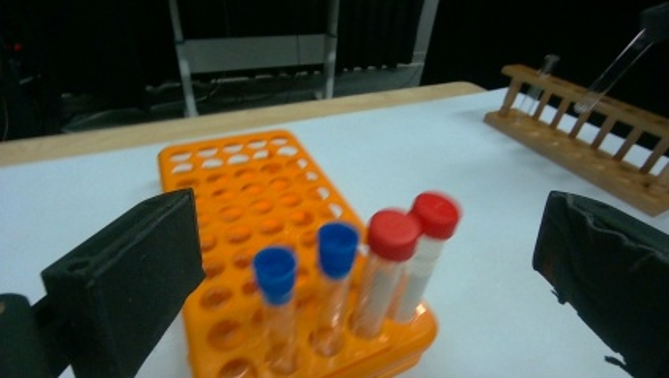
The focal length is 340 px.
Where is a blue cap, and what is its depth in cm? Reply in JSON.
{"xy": [275, 263], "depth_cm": 12.6}
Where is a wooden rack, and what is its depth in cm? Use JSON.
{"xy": [638, 185], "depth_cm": 38.4}
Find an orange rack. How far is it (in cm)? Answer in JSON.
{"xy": [269, 197], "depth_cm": 25.7}
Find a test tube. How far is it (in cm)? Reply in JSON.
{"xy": [393, 230], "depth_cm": 13.3}
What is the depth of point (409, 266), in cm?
16.0
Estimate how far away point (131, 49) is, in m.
1.38
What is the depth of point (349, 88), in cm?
229.4
